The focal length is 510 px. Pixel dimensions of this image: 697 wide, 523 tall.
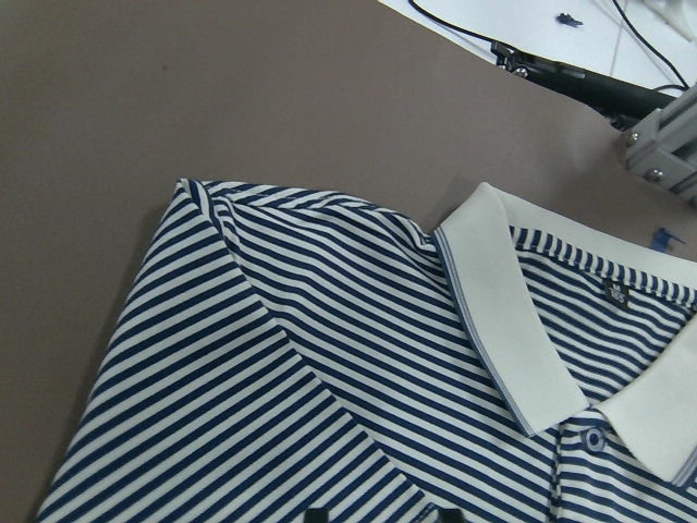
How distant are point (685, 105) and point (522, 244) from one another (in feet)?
0.393

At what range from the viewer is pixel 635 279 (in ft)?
0.880

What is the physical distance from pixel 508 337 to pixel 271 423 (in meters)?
0.115

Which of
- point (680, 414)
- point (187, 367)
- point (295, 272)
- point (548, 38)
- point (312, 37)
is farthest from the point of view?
point (548, 38)

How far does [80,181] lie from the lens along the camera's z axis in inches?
8.45

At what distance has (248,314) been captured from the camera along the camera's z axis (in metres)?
0.204

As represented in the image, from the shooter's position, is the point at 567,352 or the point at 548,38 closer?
the point at 567,352

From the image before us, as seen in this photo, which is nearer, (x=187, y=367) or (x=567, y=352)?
(x=187, y=367)

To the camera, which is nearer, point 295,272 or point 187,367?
point 187,367

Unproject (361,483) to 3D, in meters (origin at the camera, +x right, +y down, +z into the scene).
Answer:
(0.005, 0.083, 0.193)

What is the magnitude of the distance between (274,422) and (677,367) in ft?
0.673

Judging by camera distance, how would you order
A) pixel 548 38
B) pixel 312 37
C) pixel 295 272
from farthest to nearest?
pixel 548 38
pixel 312 37
pixel 295 272

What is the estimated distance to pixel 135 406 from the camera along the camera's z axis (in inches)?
7.13

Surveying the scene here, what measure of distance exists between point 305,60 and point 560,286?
178mm

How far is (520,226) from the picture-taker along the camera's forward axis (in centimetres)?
25.8

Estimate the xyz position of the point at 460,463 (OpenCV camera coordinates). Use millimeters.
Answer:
(46, 83, 210)

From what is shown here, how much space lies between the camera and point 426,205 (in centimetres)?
25.8

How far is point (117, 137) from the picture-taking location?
0.227 meters

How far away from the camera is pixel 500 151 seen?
0.935 feet

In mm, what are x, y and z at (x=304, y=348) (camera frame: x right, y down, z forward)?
(-19, 35, 212)

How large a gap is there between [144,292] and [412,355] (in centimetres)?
11.5

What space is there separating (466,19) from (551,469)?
1.353 ft

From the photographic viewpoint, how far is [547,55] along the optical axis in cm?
48.7
